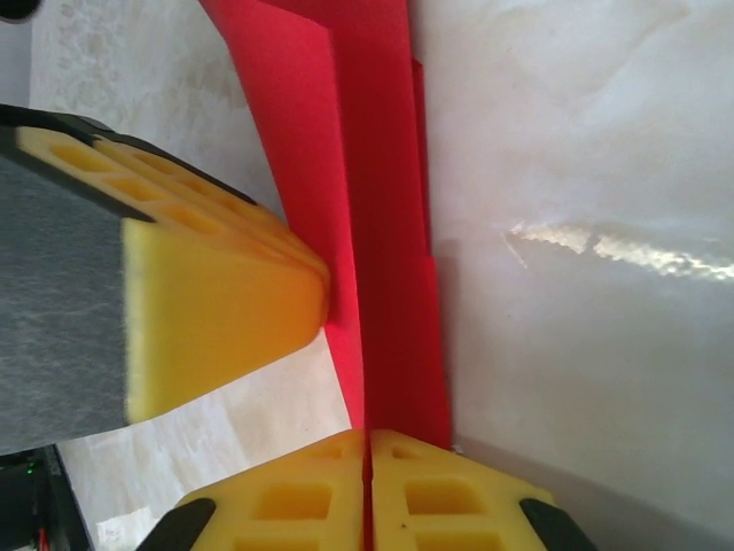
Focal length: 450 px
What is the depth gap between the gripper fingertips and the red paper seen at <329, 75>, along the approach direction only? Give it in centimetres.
3.5 centimetres
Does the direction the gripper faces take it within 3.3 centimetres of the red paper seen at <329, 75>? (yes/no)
no
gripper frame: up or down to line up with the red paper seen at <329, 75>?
up
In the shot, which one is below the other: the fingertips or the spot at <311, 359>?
the fingertips
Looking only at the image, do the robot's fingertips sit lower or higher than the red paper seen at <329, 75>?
lower
